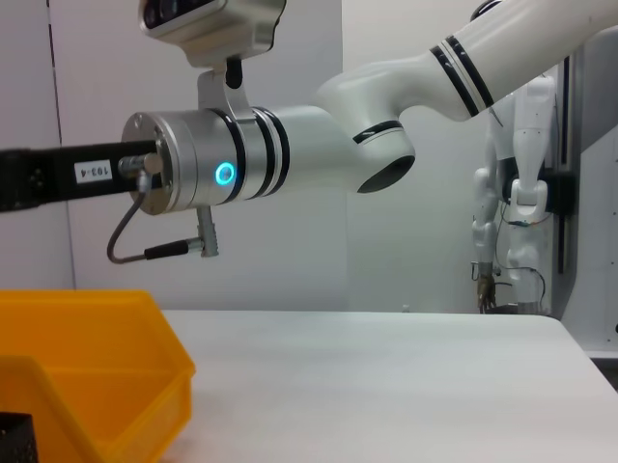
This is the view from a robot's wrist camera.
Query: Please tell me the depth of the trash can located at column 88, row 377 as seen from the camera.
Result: Somewhere near 44.9 cm.
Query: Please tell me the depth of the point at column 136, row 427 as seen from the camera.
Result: Somewhere near 35.4 cm.
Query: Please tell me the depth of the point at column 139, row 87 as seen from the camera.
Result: Somewhere near 80.1 cm.
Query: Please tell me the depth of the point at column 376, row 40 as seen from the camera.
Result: Somewhere near 223.9 cm.
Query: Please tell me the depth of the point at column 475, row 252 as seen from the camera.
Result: Somewhere near 219.0 cm.
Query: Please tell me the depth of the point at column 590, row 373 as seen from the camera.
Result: Somewhere near 55.5 cm.
